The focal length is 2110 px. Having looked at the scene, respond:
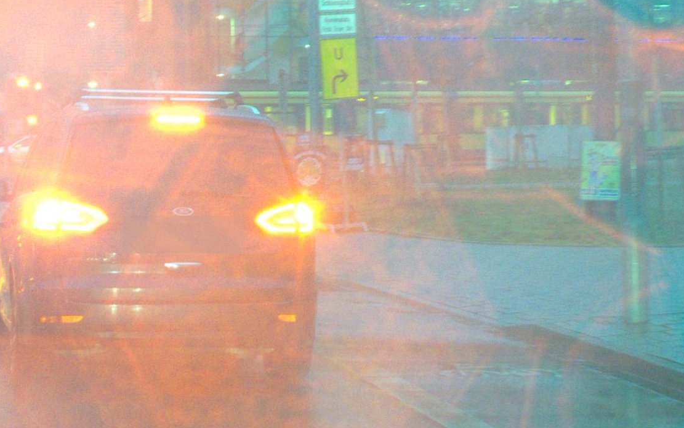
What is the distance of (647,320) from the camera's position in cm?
1591

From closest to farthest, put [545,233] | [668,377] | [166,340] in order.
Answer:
1. [166,340]
2. [668,377]
3. [545,233]

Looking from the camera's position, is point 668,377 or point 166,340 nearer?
point 166,340

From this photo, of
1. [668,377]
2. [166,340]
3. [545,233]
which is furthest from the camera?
[545,233]

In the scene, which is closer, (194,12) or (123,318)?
(123,318)

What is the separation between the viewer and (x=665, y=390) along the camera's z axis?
521 inches

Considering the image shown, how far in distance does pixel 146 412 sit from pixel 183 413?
20 cm

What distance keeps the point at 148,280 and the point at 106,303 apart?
27 centimetres

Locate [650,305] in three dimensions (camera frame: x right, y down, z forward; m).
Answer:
(2.30, 0.68, 15.75)

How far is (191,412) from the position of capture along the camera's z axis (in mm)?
11917

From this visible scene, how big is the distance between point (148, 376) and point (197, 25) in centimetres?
1905

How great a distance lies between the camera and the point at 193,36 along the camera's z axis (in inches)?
1205

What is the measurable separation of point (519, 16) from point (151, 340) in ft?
63.7

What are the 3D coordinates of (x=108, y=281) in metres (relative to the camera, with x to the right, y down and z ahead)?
(-1.31, 0.38, 11.87)

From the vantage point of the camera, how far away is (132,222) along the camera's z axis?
11924 mm

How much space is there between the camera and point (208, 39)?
101 ft

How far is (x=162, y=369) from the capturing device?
12010 millimetres

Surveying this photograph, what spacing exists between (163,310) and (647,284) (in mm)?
5140

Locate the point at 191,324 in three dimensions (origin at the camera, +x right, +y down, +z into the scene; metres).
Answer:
(-0.85, 0.62, 11.90)

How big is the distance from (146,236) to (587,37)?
19475 mm

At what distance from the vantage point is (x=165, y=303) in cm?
1196

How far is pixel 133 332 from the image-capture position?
38.8 feet

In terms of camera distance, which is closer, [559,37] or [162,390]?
[162,390]
